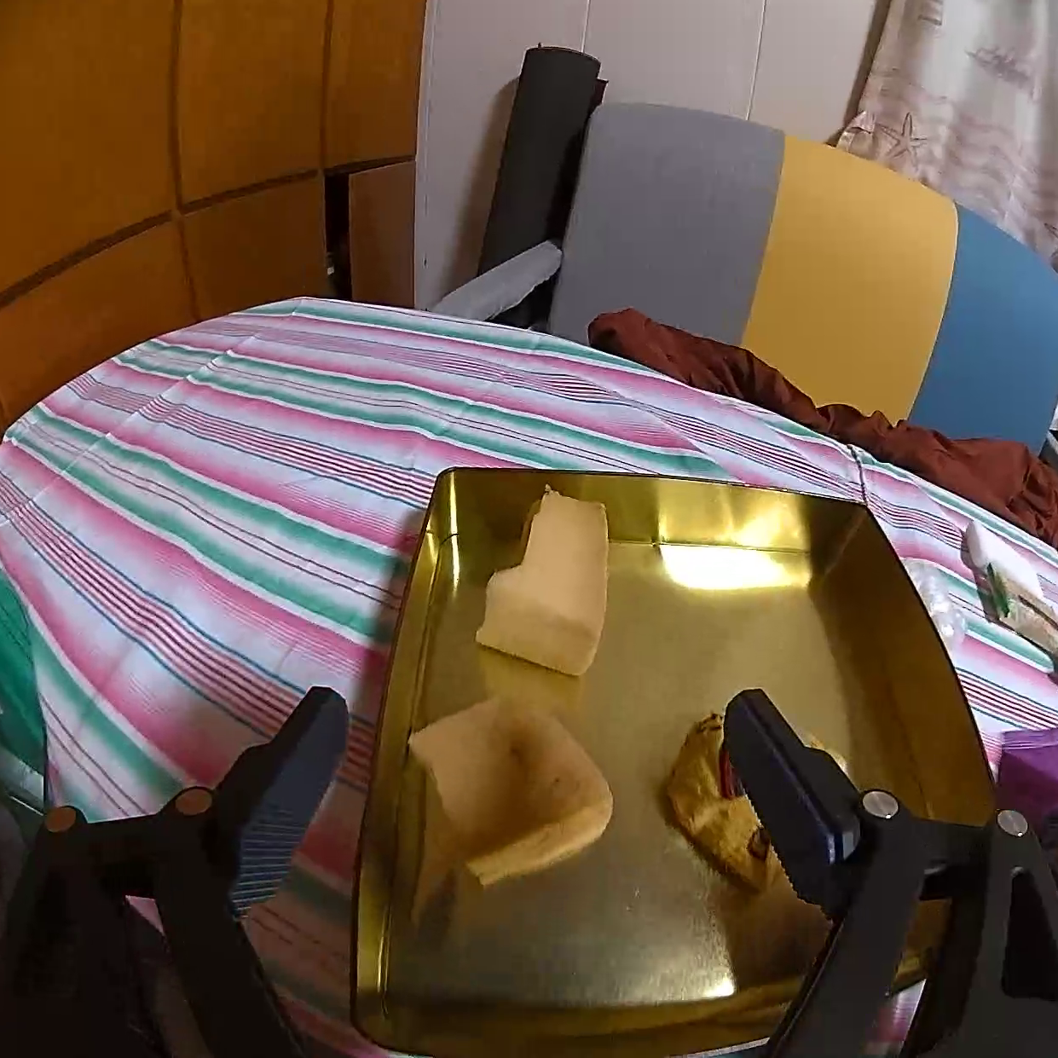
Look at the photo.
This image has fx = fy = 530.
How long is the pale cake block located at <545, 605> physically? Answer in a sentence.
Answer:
The overall length of the pale cake block located at <545, 605> works out to 3.4 inches.
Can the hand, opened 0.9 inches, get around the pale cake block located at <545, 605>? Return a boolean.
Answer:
False
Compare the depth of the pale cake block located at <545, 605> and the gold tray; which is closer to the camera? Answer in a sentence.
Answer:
Weighing the pale cake block located at <545, 605> against the gold tray for camera distance, the nearer is the gold tray.
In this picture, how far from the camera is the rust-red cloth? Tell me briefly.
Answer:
The rust-red cloth sits 17.7 inches from the camera.
